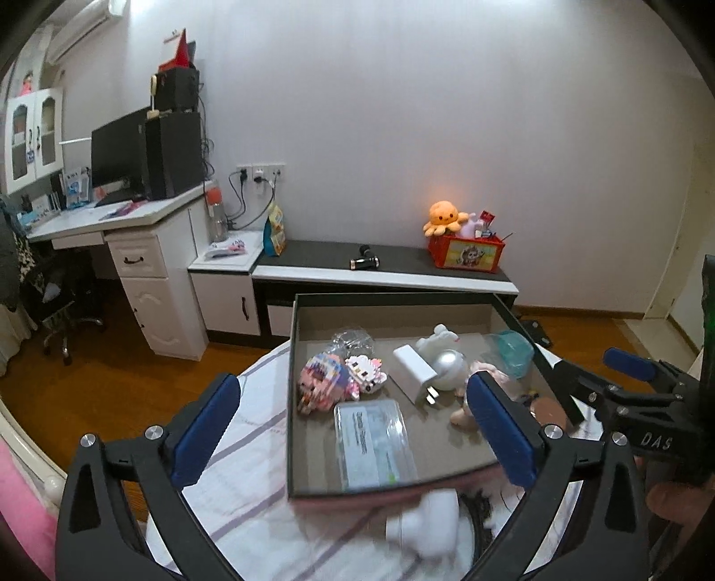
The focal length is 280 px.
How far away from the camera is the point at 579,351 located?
1.322m

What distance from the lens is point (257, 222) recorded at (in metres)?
1.313

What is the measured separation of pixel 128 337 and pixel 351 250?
4.513ft

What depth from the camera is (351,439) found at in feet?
0.665

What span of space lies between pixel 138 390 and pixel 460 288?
1532 millimetres

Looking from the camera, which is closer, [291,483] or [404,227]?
[291,483]

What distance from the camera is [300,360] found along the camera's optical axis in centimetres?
30.8

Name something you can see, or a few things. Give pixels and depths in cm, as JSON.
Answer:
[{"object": "translucent teal container", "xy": [512, 352], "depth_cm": 27.9}, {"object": "label", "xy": [372, 442], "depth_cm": 20.2}, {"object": "shallow dark-rimmed cardboard box", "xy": [388, 309], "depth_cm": 35.5}, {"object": "white cat figurine", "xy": [438, 340], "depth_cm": 28.5}]

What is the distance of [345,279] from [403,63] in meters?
1.022

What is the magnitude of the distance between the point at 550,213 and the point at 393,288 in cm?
110.4

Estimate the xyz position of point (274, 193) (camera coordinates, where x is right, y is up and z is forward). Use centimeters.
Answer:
(-36.6, 48.1, 122.2)

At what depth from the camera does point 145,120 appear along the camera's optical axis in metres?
0.704

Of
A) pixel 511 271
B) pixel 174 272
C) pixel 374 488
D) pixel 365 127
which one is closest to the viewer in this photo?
pixel 374 488

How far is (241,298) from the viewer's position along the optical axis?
3.681 ft

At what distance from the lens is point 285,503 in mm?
176

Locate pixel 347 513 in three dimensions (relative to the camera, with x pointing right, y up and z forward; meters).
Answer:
(-0.002, -0.180, 0.174)

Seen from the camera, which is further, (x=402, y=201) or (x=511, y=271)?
(x=511, y=271)

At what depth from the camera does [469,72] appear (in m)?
0.884
